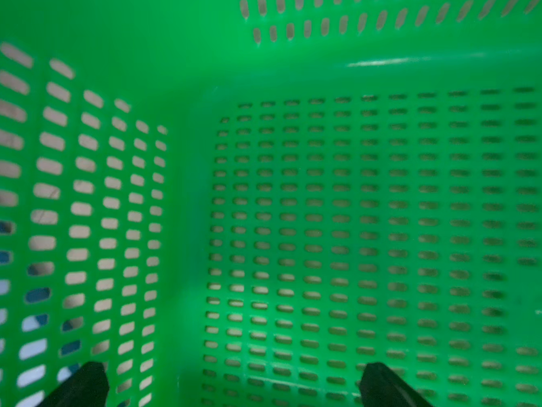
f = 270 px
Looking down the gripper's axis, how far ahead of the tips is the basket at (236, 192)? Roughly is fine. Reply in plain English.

Looking down the gripper's axis, the fingertips are behind the basket at (236, 192) by 11 cm.

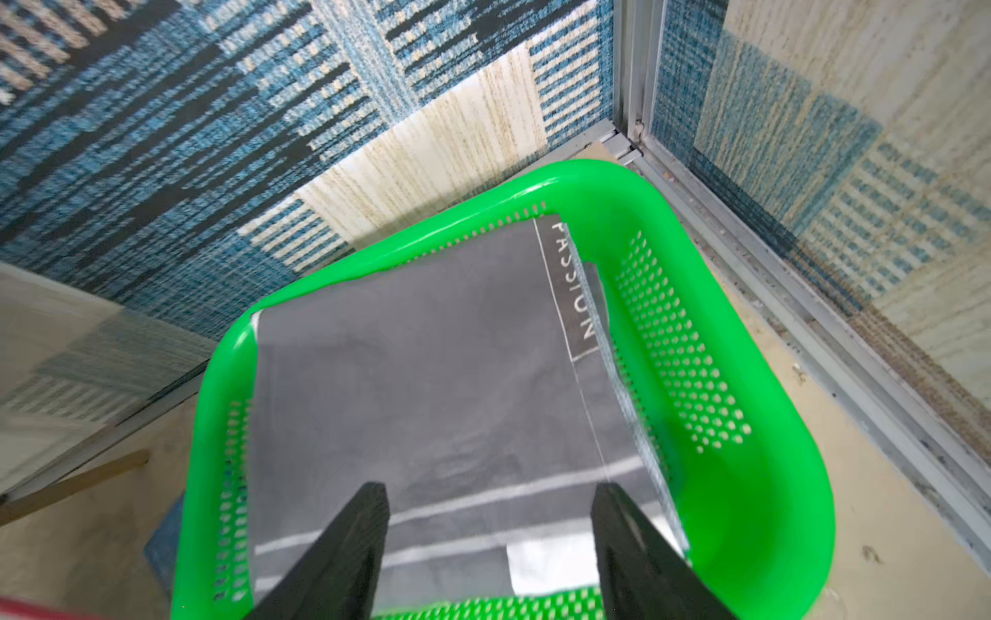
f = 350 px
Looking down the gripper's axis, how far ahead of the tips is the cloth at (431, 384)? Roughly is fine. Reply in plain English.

Looking down the gripper's axis, the fingertips are behind the cloth at (431, 384) by 14 cm.

